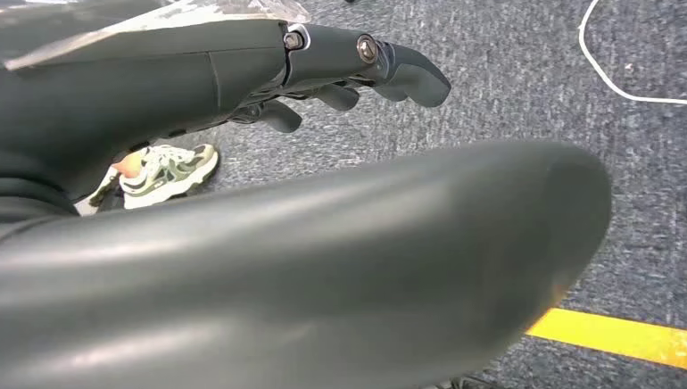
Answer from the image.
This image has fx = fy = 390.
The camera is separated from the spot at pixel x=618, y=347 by 43.0cm.
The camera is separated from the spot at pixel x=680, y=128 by 45.4cm.
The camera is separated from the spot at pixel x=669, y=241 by 43.4cm.
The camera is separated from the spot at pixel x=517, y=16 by 58.3cm.
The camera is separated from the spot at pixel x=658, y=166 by 45.5cm.
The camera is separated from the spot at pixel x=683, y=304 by 41.5cm.
